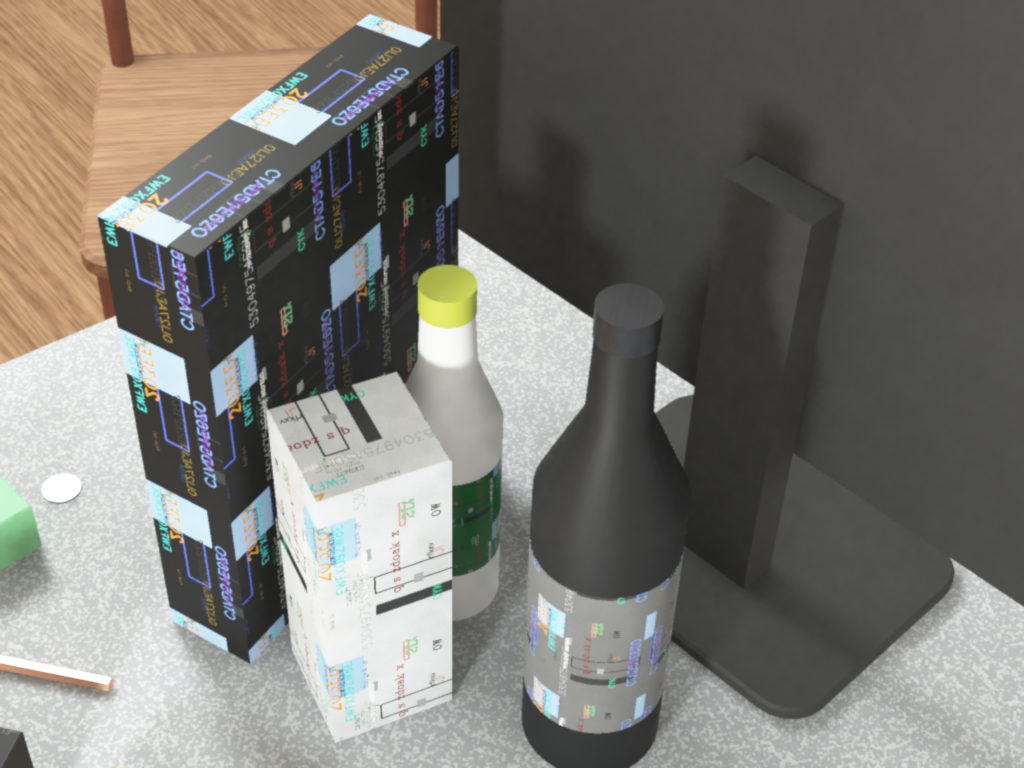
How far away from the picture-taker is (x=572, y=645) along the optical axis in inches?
32.16

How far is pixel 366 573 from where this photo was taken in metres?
0.818

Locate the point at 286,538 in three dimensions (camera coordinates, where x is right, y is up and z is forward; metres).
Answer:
(-0.118, -0.081, 0.862)

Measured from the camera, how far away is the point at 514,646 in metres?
0.952

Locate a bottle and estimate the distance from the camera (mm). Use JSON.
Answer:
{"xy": [605, 554], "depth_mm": 765}

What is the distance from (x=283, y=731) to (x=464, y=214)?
34.6cm

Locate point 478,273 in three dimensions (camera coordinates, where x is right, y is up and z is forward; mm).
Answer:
(-24, 80, 1198)

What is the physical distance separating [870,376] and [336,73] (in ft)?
1.035

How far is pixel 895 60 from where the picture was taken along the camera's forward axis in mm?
739

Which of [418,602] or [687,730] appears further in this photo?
[687,730]

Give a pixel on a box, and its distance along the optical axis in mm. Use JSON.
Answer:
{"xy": [365, 551], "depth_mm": 807}

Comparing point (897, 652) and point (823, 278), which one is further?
point (897, 652)

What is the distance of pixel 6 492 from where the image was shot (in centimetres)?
98.0

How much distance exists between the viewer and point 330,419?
2.657 ft

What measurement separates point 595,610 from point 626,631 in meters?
0.023

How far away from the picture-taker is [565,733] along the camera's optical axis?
868mm

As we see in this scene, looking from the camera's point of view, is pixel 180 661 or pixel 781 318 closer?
pixel 781 318

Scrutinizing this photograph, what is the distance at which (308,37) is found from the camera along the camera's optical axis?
117.04 inches

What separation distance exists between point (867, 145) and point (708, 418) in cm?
20.4
